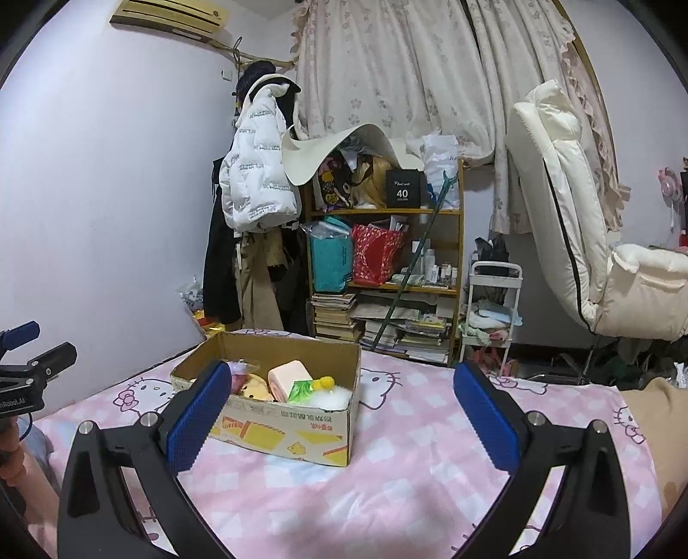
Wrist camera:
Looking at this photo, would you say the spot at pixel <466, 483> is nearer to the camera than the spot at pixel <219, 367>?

no

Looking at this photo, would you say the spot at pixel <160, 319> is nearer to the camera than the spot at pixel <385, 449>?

no

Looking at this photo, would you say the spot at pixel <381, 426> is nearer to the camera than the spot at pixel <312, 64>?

yes

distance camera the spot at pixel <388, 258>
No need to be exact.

111 centimetres

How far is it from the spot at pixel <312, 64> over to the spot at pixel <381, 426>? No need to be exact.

173 centimetres

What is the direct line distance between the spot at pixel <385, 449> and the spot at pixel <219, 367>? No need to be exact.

30 centimetres

